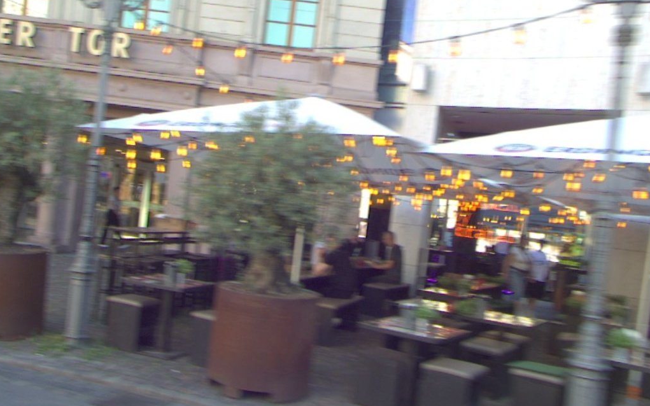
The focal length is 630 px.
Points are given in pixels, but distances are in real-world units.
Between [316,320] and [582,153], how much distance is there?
264 centimetres

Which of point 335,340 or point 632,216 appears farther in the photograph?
point 632,216

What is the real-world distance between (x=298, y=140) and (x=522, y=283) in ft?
29.7

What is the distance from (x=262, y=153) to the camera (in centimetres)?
487

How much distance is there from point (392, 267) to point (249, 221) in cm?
631

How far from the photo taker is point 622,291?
39.1 ft

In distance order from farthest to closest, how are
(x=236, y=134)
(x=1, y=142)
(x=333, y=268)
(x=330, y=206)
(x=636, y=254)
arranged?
(x=636, y=254) > (x=333, y=268) > (x=1, y=142) > (x=236, y=134) > (x=330, y=206)

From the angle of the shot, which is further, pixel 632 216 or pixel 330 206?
pixel 632 216

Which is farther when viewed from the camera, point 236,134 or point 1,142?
point 1,142

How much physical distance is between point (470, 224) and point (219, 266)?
454 inches

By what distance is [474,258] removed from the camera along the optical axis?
761 inches

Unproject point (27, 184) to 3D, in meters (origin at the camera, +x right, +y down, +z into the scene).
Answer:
(-3.19, -0.18, 6.67)

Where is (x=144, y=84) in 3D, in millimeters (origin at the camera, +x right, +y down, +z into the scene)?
(-3940, -2486, 13834)

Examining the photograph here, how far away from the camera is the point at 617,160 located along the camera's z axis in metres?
4.85

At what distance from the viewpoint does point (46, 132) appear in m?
6.57

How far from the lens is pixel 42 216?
45.1 ft

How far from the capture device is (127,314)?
6411 millimetres

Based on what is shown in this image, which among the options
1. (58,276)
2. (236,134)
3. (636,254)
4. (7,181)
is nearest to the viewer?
(236,134)

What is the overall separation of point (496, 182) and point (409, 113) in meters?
6.02

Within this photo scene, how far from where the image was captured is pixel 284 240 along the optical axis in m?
5.05

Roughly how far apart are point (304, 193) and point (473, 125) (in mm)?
11766

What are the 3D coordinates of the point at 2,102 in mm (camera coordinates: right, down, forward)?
(-3187, -948, 6198)

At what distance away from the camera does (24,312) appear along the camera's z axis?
639 centimetres
